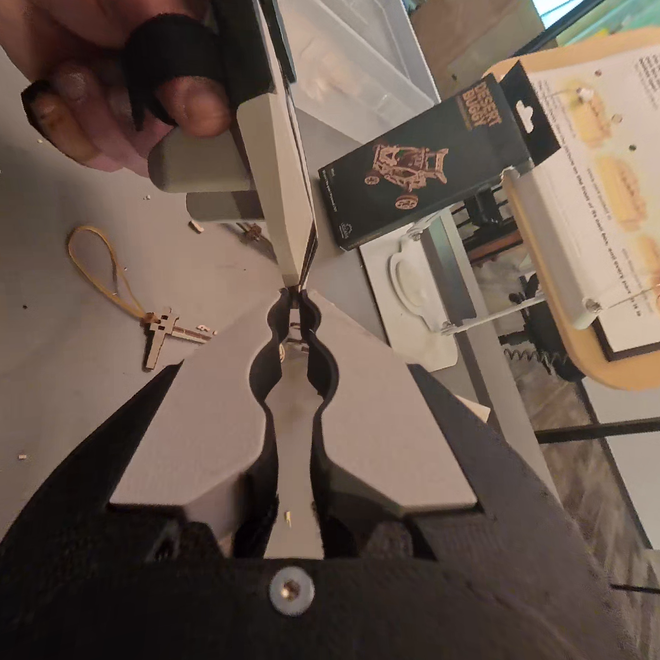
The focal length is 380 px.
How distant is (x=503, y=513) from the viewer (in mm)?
66

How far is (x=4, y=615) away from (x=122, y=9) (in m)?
0.181

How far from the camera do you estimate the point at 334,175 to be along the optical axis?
40.5 centimetres

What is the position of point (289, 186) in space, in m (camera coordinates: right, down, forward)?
(-0.015, -0.052, 0.135)

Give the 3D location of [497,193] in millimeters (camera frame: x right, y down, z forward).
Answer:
(969, -813, 2352)

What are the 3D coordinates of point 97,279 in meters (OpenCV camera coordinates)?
(-0.137, -0.030, 0.209)

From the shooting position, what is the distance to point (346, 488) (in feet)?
0.229

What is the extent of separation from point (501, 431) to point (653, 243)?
31.0cm

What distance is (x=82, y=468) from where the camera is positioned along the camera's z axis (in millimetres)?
65

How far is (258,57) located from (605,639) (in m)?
0.159

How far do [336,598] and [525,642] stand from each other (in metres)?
0.023

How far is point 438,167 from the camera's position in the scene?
0.365m

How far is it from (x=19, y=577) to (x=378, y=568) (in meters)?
0.051

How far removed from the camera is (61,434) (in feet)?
0.567

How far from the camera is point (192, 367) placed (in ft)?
0.297

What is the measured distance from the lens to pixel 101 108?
15.4 cm

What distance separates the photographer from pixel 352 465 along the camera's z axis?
7.1 centimetres
